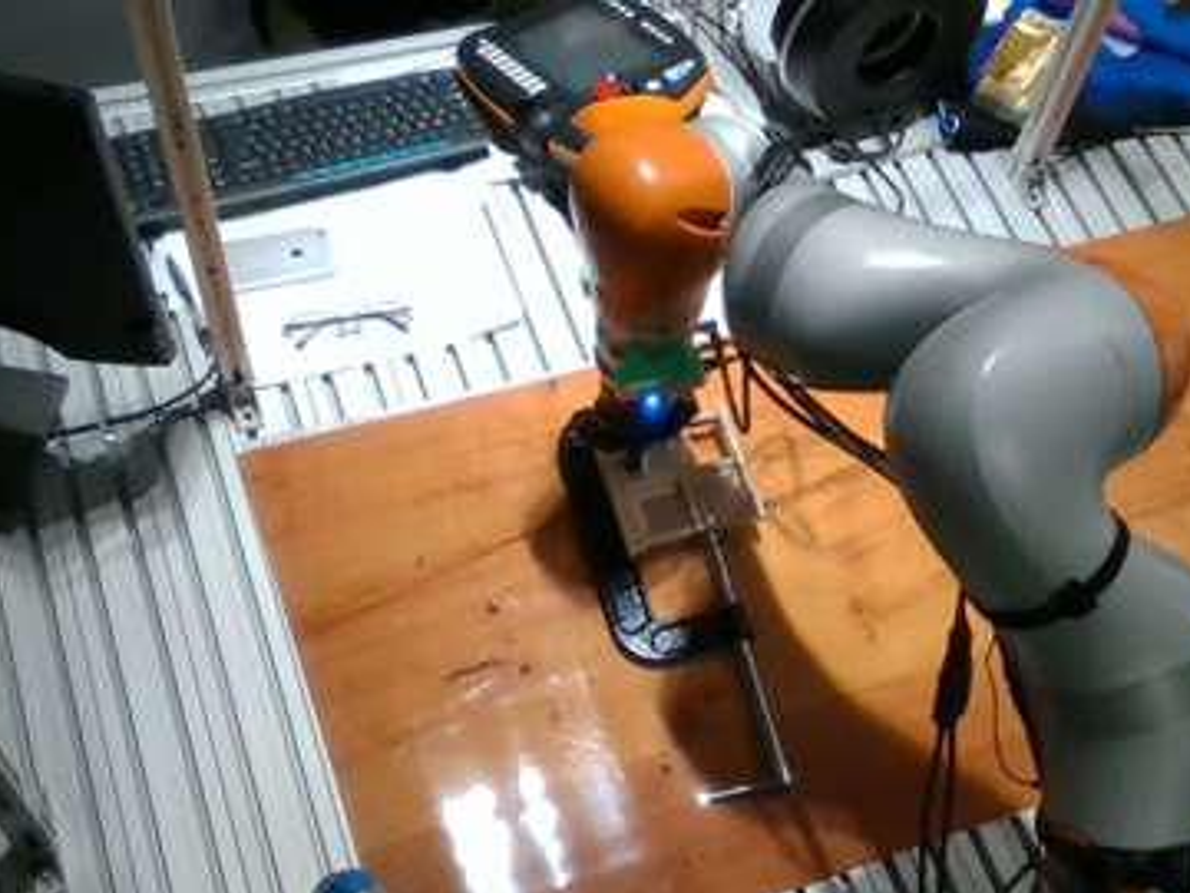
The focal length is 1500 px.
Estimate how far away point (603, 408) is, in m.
1.419
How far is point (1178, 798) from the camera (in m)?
0.938
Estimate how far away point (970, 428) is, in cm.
86.8
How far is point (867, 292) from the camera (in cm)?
99.8
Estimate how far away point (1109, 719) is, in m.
0.938
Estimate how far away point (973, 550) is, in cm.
91.0
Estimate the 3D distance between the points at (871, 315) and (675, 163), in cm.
22.8
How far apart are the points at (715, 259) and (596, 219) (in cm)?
10.0
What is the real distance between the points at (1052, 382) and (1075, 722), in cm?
22.3
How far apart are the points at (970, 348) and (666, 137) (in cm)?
37.1
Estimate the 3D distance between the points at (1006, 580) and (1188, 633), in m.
0.119
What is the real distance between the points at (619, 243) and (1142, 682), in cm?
51.6
